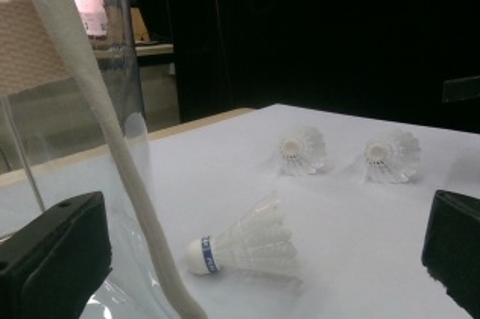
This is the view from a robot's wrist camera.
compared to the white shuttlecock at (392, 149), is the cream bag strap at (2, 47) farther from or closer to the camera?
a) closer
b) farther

a)

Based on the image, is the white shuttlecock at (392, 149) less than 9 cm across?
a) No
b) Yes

b)

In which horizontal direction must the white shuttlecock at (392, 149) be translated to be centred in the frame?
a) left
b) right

a)

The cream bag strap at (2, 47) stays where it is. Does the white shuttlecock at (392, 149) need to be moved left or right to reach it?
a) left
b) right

a)

